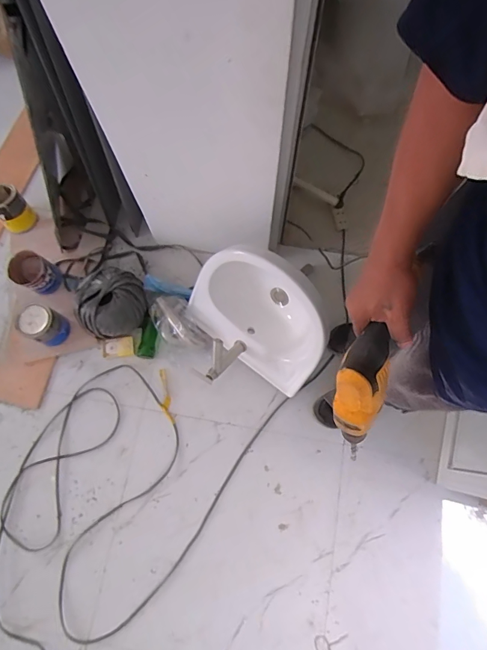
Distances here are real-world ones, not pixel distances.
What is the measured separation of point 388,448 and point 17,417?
108.4cm

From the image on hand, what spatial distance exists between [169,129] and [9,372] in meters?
0.862

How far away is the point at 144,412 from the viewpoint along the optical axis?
1.185 m

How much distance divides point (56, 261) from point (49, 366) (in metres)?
0.328

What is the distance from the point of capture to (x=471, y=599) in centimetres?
104.4

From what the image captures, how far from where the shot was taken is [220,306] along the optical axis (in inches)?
45.81

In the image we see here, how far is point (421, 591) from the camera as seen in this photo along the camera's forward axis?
1.045 metres

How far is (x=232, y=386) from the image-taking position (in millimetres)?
1192

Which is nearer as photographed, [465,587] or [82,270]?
[465,587]

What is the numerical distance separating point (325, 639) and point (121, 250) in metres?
1.238

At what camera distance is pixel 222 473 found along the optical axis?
44.72 inches

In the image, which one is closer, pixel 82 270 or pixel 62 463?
pixel 62 463

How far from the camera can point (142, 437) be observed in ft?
3.837

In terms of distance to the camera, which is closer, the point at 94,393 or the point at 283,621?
the point at 283,621

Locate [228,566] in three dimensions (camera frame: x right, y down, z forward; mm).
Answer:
(-41, 644, 1076)

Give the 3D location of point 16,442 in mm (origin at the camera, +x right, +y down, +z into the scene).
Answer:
(-656, 338, 1166)

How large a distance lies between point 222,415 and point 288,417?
0.192 m

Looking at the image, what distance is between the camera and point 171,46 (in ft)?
2.102

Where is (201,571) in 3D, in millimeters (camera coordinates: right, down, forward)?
(-111, 655, 1074)

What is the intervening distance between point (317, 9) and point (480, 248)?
1.494 feet

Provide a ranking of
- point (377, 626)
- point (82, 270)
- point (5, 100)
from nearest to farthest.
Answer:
1. point (377, 626)
2. point (82, 270)
3. point (5, 100)

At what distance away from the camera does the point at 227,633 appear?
3.378 feet

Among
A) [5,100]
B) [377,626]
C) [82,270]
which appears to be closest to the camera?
[377,626]
